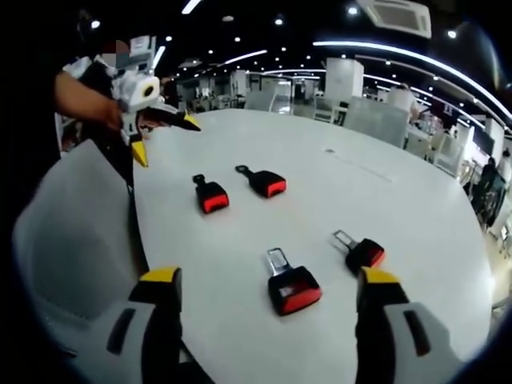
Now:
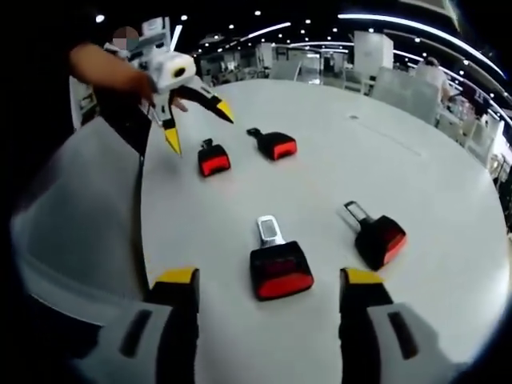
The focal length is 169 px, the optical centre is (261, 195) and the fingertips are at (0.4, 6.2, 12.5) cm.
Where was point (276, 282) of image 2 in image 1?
[293, 298]
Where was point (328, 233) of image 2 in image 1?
[323, 257]
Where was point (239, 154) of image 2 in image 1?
[234, 192]
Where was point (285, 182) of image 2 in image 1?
[280, 218]
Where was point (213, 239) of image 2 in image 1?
[227, 271]
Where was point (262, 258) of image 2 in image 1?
[279, 282]
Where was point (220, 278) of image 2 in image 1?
[242, 302]
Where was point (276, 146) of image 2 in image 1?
[269, 185]
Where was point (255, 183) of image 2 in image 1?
[254, 219]
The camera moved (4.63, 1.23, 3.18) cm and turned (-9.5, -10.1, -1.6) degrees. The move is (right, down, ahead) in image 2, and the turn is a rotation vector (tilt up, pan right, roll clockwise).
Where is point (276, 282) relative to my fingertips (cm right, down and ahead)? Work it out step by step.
Same point in image 1: (293, 298)
Lens distortion: too large to triangulate
Depth ≈ 12.0 cm
Right of the camera ≈ 1.2 cm
Down from the camera ≈ 6.8 cm
Offset = (right, down, depth) - fingertips = (1.2, 6.8, 12.0) - (0.4, 6.2, 12.5) = (0.8, 0.6, -0.5) cm
Would the fingertips close on that exact spot? yes
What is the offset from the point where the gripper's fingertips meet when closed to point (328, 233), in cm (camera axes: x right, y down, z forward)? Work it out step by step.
Same point in image 1: (323, 257)
Lens distortion: too large to triangulate
Depth ≈ 17.4 cm
Right of the camera ≈ 7.4 cm
Down from the camera ≈ 4.2 cm
Offset = (right, down, depth) - fingertips = (7.4, 4.2, 17.4) - (0.4, 6.2, 12.5) = (7.0, -2.0, 4.9) cm
Would the fingertips close on that exact spot? no
